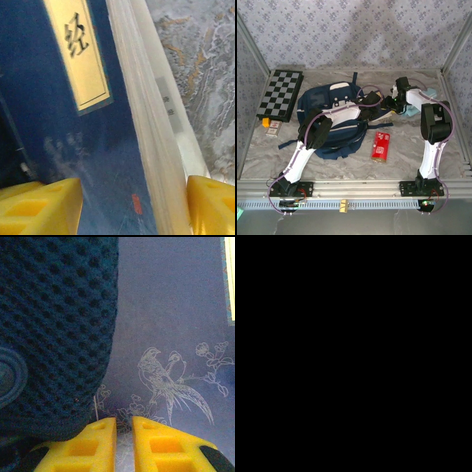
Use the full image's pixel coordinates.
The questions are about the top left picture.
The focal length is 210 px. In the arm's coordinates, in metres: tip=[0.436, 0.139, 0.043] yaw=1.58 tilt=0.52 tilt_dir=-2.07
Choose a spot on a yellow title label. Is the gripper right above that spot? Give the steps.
Yellow title label: at (76, 52)
Going straight down, the gripper lands at: (144, 175)
Gap right in the image: about -0.034 m
Gap up in the image: about 0.061 m
Image right, in the arm's axes = (cos(yaw), sin(yaw)) = (cos(1.58), sin(1.58)) = (-0.009, 1.000)
Image up, in the arm's axes = (-sin(yaw), cos(yaw)) = (-1.000, -0.009)
Move = gap right * image right + gap up * image up = -0.034 * (-0.009, 1.000) + 0.061 * (-1.000, -0.009) = (-0.061, -0.035) m
Goal = tip + move = (0.436, 0.139) + (-0.061, -0.035) = (0.375, 0.104) m
Length of the move = sqrt((-0.061)^2 + (-0.035)^2) = 0.070 m
Lined up (within 0.02 m)? 0.070 >= 0.02, so no
